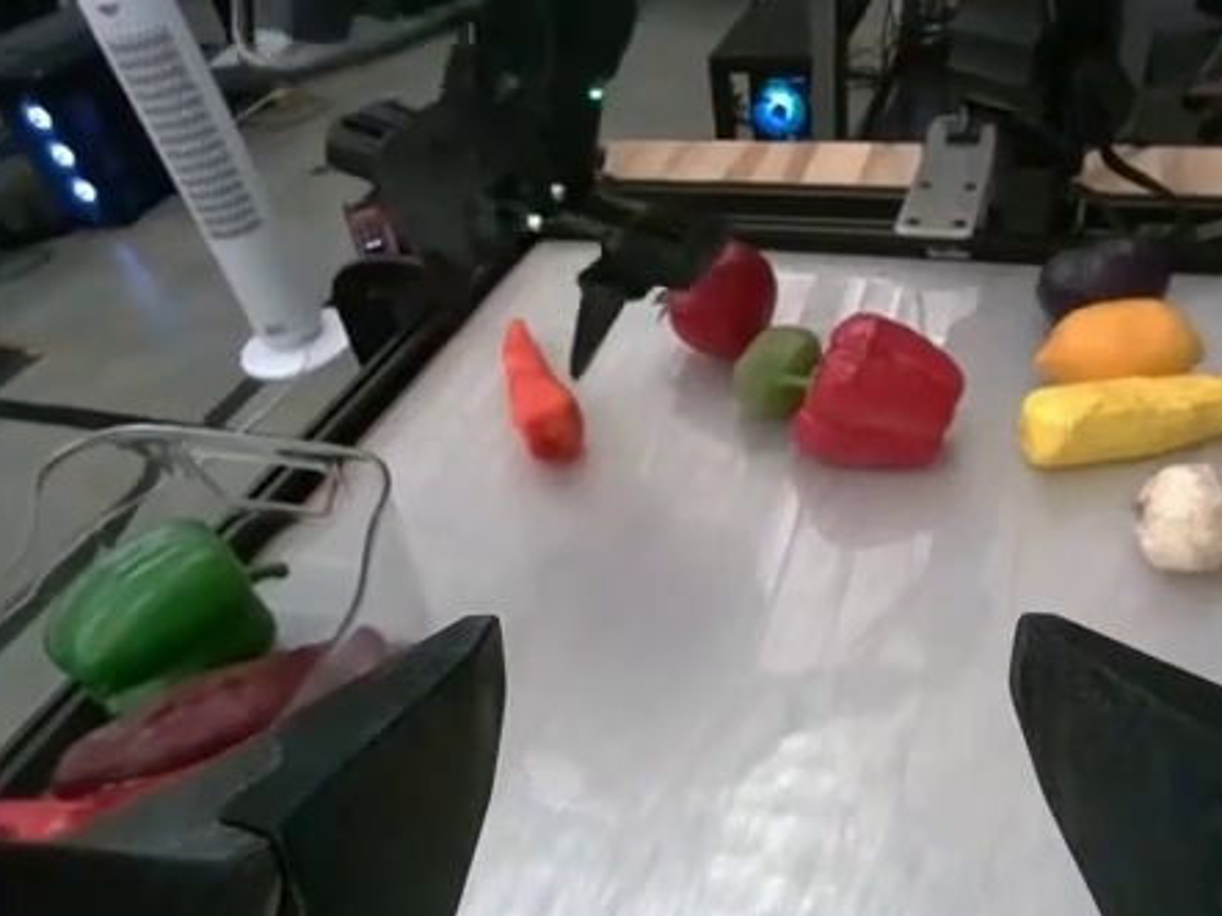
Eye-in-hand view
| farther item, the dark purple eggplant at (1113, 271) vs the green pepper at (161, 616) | dark purple eggplant |
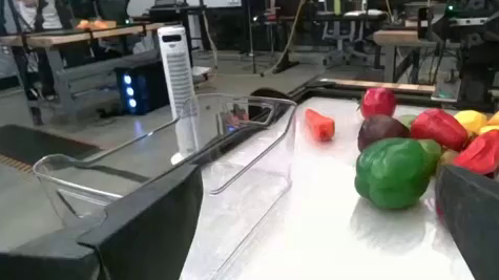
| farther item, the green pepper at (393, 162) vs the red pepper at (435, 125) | red pepper |
